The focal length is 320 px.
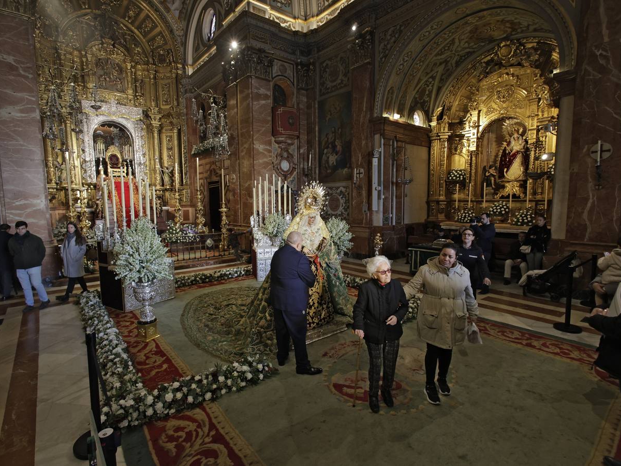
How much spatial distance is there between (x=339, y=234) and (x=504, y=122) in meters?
7.98

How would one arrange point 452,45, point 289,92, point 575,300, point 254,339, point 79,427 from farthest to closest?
1. point 289,92
2. point 452,45
3. point 575,300
4. point 254,339
5. point 79,427

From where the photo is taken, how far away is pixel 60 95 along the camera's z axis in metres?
14.5

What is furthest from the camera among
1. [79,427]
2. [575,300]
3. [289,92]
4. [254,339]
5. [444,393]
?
[289,92]

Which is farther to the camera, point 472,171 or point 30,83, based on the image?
point 472,171

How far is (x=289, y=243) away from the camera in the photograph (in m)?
4.00

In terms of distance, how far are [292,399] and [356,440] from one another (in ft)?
2.82

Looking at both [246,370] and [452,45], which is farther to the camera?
[452,45]

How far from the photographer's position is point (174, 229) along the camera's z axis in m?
12.5

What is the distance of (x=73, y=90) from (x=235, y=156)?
8.87 m

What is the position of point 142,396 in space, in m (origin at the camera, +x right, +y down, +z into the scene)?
(-1.75, 1.69, 3.26)

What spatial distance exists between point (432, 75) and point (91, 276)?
1346 centimetres

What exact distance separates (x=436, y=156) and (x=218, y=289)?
33.8ft

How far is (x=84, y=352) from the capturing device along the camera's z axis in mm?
4600

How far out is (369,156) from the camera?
11513mm

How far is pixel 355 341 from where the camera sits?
5.04 meters

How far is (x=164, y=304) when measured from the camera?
6.93 m

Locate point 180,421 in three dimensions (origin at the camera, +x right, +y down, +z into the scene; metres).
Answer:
(-1.30, 1.88, 3.16)

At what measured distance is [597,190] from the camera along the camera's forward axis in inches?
270

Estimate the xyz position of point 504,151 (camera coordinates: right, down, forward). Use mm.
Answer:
(6984, -2921, 11935)

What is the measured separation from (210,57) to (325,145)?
23.7 ft

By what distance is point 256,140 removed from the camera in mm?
12553

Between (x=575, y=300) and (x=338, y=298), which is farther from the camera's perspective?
(x=575, y=300)
